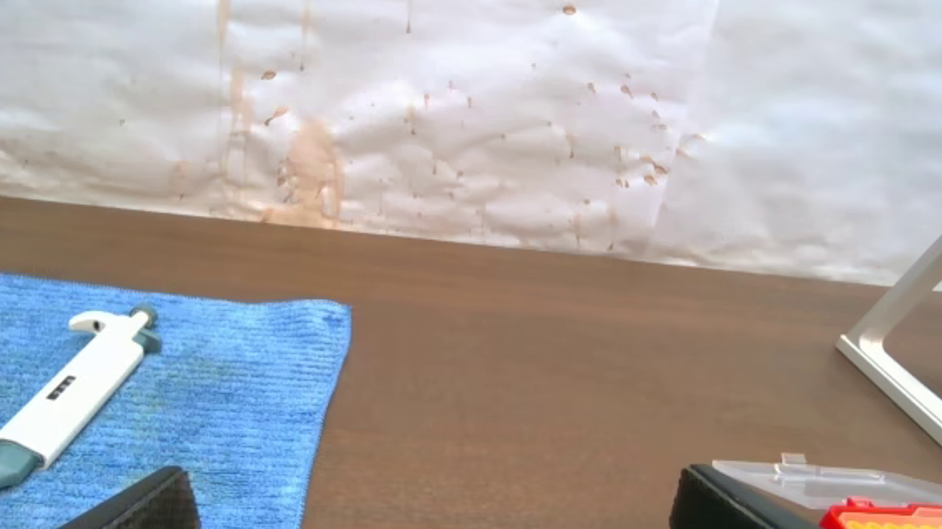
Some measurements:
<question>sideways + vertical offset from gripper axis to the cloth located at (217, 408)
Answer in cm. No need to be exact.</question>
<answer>Left: 14 centimetres, then down: 14 centimetres</answer>
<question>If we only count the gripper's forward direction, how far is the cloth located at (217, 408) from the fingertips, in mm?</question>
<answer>199 millimetres</answer>
